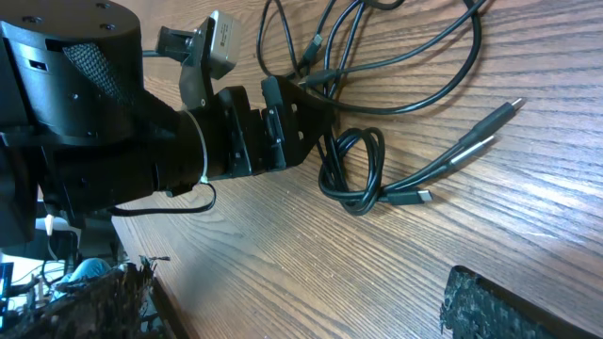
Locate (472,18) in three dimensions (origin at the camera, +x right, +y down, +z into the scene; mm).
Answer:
(118, -102, 206)

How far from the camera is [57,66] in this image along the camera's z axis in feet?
0.418

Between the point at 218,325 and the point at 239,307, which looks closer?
the point at 239,307

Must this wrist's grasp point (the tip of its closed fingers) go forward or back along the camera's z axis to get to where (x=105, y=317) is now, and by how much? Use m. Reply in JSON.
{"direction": "back", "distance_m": 0.019}

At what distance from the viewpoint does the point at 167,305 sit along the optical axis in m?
0.526

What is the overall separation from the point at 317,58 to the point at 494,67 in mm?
169

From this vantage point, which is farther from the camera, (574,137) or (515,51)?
(515,51)

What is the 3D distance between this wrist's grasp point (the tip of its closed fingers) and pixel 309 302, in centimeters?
22.1

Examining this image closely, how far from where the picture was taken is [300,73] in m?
0.330

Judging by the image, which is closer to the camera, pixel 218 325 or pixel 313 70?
pixel 313 70

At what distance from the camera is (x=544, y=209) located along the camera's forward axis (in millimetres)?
171

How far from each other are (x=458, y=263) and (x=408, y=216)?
4.6cm

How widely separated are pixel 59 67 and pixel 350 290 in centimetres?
24.7

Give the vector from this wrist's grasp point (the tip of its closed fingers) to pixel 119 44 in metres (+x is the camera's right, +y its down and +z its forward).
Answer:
(-0.080, -0.090, 0.040)

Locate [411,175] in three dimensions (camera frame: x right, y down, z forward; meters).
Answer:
(0.081, 0.005, 0.220)

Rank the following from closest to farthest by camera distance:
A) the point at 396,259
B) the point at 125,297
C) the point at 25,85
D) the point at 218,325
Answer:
the point at 125,297 → the point at 25,85 → the point at 396,259 → the point at 218,325

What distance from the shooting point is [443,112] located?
0.218 metres

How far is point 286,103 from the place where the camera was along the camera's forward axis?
8.59 inches

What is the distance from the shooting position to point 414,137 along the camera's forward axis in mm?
232

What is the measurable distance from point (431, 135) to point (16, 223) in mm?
256

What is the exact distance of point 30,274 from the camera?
2356 mm

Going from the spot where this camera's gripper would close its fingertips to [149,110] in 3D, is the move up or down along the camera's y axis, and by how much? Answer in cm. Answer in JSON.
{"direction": "up", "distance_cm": 6.6}

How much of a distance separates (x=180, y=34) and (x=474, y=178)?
248 mm

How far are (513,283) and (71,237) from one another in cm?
400.0

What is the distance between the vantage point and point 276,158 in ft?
0.738

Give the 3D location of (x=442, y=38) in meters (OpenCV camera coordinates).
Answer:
(0.103, -0.094, 0.218)

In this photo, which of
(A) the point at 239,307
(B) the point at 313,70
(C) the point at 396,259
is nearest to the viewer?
(C) the point at 396,259
